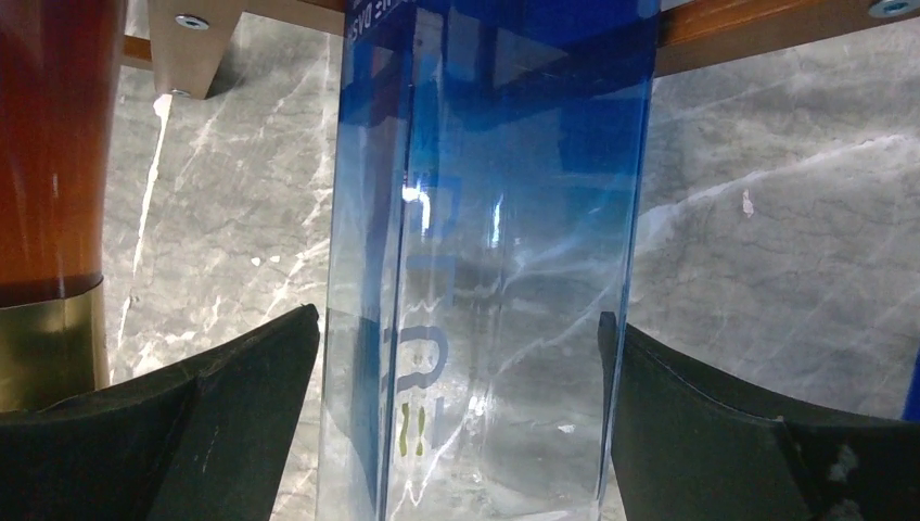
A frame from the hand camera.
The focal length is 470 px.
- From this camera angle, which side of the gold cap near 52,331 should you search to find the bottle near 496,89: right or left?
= right
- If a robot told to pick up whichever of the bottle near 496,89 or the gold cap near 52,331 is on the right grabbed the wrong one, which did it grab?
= the gold cap
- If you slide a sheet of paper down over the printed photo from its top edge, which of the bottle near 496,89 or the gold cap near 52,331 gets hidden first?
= the bottle
